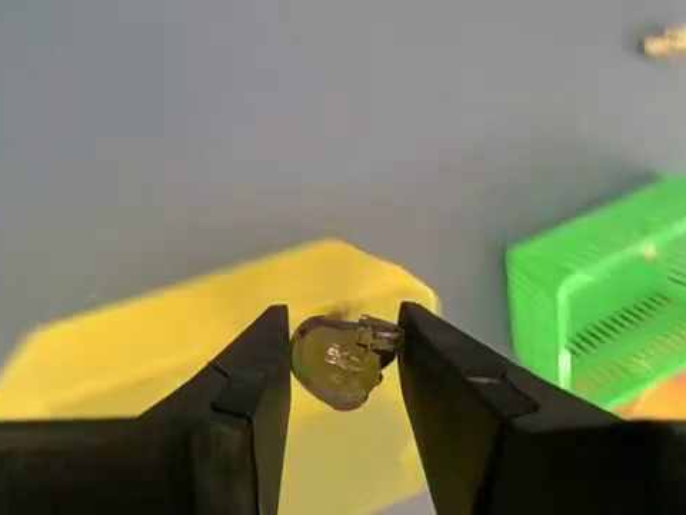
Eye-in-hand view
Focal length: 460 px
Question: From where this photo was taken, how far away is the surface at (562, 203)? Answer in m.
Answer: 0.289

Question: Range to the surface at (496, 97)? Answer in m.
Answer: 0.242

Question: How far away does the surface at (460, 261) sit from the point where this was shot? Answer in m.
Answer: 0.277

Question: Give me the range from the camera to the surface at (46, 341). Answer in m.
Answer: 0.184

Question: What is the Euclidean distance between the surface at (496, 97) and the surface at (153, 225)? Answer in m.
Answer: 0.179

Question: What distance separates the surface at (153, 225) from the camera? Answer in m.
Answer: 0.200

